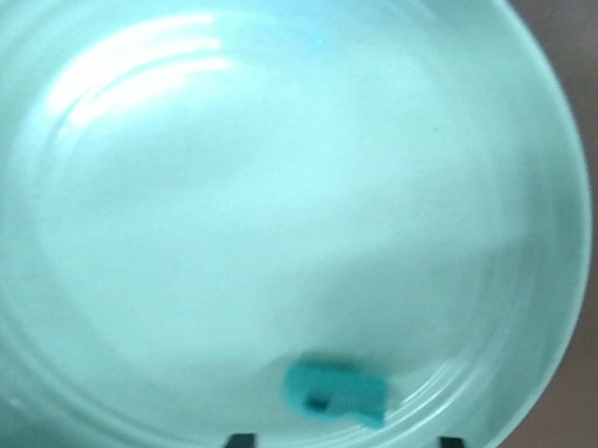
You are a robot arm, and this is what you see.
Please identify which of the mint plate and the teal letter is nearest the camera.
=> Closer: the mint plate
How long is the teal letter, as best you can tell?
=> Probably 0.034 m.
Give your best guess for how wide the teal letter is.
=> That'd be about 0.019 m.
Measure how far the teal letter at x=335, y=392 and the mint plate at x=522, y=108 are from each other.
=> Just about 0.105 m.
